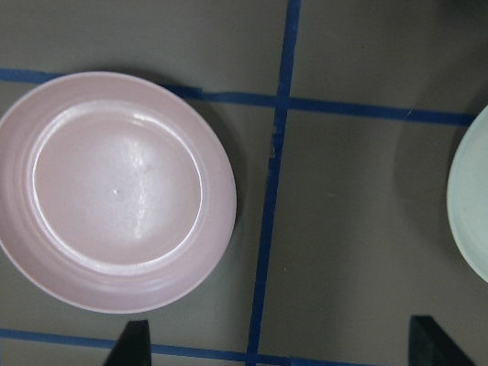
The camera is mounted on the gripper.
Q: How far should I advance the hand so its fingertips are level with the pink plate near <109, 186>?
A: 20.2 cm
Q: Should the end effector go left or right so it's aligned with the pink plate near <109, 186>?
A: Left
